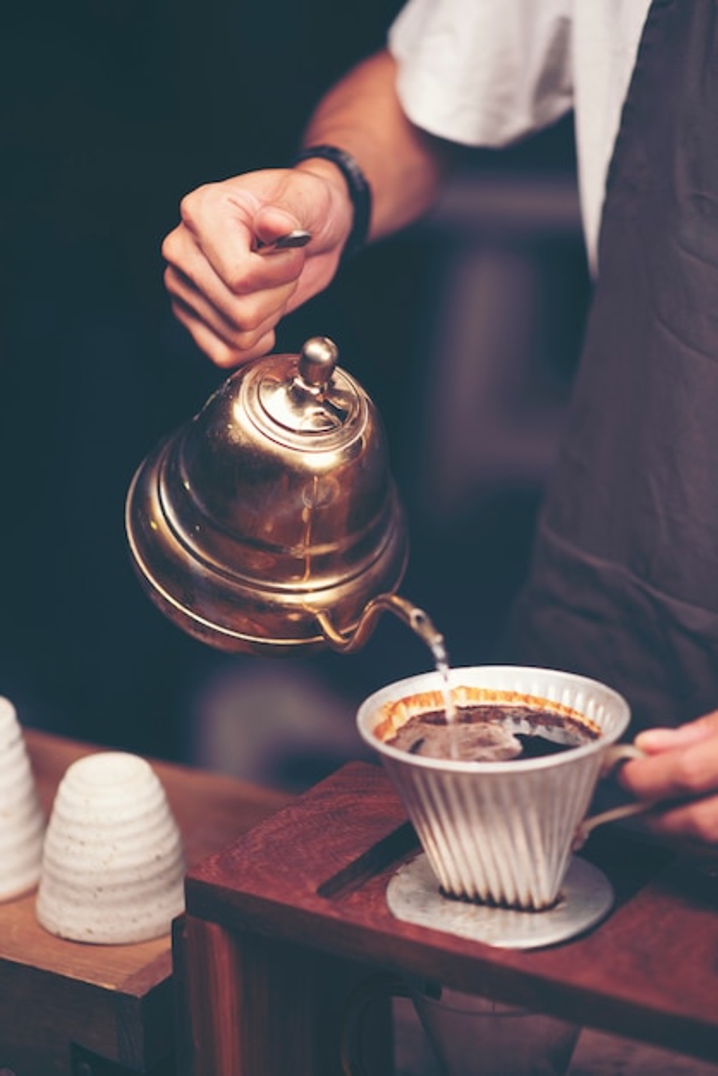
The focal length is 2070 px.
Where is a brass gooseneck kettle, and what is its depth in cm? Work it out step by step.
Position in the image: (273, 513)
Endpoints: (270, 654), (280, 354)
Size in the image = √((280 - 270)² + (654 - 354)²) = 300 px
Physical size ≈ 14.0 cm
Depth = focal length · physical size / size in the image = 2070 · 14.0 / 300 = 96.6 cm
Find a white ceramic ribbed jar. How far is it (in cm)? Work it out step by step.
Position in the image: (110, 855)
Endpoints: (105, 944), (114, 751)
Size in the image = √((114 - 105)² + (944 - 751)²) = 193 px
Physical size ≈ 9.7 cm
Depth = focal length · physical size / size in the image = 2070 · 9.7 / 193 = 104.0 cm
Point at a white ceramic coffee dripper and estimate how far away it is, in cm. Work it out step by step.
Position in the image: (502, 800)
Endpoints: (450, 672), (553, 906)
Size in the image = √((553 - 450)² + (906 - 672)²) = 256 px
Physical size ≈ 11.0 cm
Depth = focal length · physical size / size in the image = 2070 · 11.0 / 256 = 88.9 cm
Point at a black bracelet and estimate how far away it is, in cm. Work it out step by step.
Position in the image: (352, 188)
Endpoints: (328, 146), (365, 243)
Size in the image = √((365 - 328)² + (243 - 146)²) = 104 px
Physical size ≈ 6.1 cm
Depth = focal length · physical size / size in the image = 2070 · 6.1 / 104 = 121.4 cm
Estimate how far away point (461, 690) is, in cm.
95.0
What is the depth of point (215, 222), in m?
1.028
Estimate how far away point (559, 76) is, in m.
1.311
